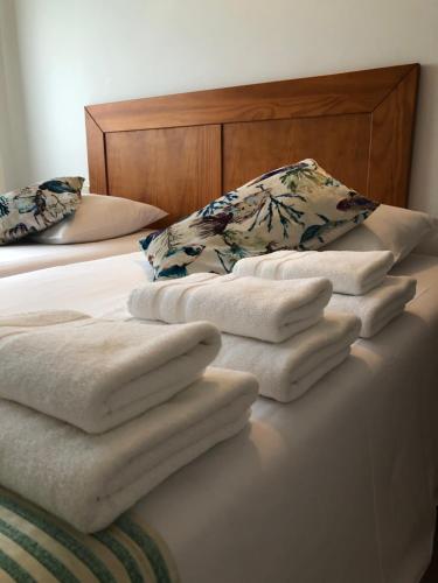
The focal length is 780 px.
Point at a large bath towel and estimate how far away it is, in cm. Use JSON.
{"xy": [236, 303], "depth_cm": 130.8}
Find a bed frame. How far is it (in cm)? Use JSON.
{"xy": [256, 137], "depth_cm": 219.1}
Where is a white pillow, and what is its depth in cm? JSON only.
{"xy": [101, 220], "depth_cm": 230.5}
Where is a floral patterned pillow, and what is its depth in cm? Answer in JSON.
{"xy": [259, 223], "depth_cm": 177.6}
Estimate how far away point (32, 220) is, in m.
2.241
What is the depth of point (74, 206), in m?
2.292
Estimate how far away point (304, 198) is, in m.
1.777
